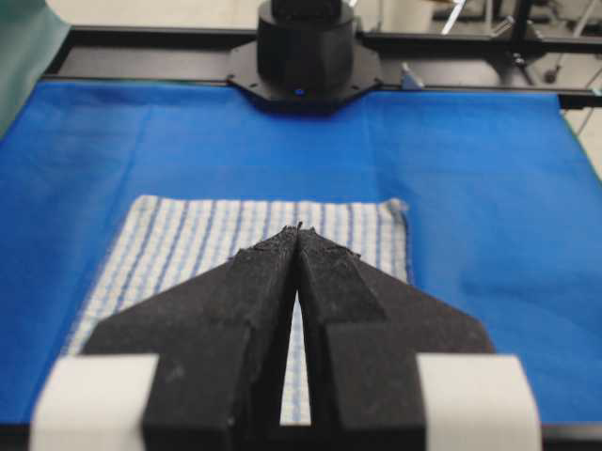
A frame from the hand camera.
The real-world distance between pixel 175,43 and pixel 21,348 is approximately 62.8 cm.
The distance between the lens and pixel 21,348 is 9.1 cm.
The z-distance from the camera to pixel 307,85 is 56.4 cm.
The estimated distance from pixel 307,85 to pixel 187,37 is 18.5 cm.
